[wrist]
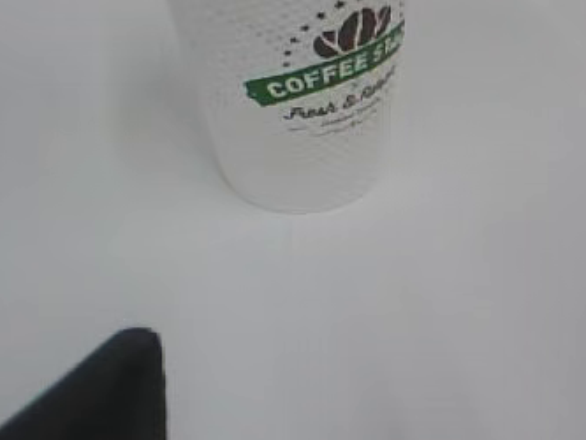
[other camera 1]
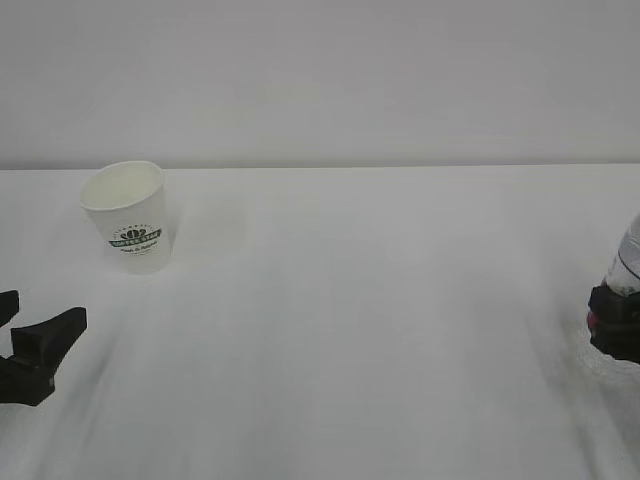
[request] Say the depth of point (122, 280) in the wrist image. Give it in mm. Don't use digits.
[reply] two hundred seventy-eight millimetres
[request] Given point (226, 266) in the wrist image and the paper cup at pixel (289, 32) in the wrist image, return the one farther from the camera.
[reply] point (226, 266) in the wrist image
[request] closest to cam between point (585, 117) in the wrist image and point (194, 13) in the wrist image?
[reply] point (194, 13) in the wrist image
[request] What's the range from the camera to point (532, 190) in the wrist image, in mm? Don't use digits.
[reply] two hundred ninety-two millimetres
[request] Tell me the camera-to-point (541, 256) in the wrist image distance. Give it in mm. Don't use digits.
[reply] two hundred seventy-one millimetres
